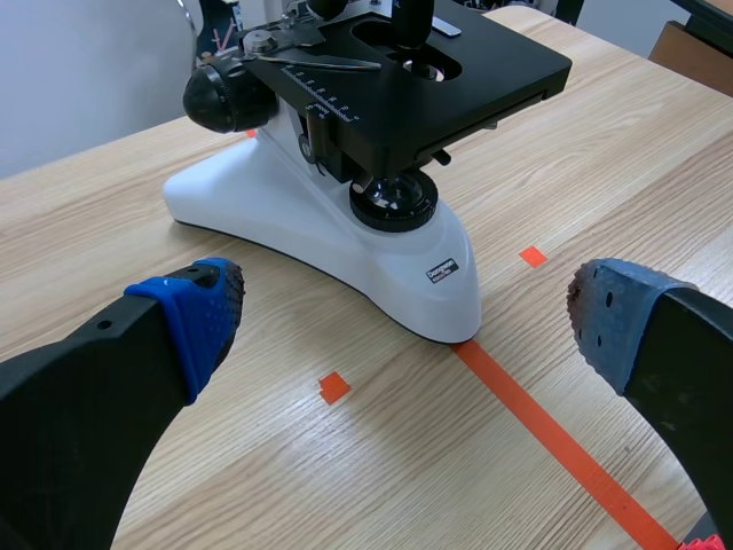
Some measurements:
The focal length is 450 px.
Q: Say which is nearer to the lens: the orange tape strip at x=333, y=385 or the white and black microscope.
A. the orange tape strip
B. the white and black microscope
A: B. the white and black microscope
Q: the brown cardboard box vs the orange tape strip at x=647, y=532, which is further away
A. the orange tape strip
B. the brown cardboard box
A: B. the brown cardboard box
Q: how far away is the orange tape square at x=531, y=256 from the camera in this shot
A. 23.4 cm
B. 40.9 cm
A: B. 40.9 cm
